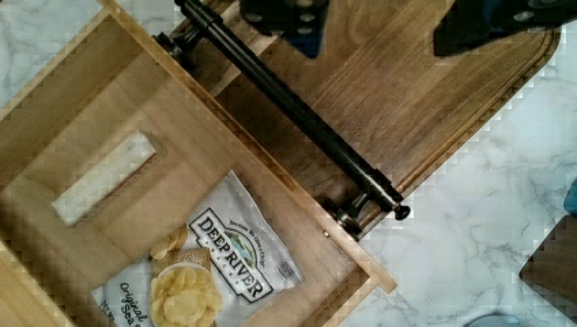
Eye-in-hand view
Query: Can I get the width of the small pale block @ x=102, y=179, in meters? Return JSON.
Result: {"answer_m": 0.029}
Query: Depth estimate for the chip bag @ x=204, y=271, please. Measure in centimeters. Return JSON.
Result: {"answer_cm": 40.1}
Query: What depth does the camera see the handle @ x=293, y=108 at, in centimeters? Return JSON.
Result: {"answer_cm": 38.8}
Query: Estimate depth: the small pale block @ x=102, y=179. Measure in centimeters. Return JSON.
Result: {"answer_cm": 41.8}
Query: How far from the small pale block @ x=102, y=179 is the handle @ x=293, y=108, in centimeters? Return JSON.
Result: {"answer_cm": 20.3}
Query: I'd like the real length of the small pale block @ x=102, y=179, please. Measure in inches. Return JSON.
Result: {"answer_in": 4.5}
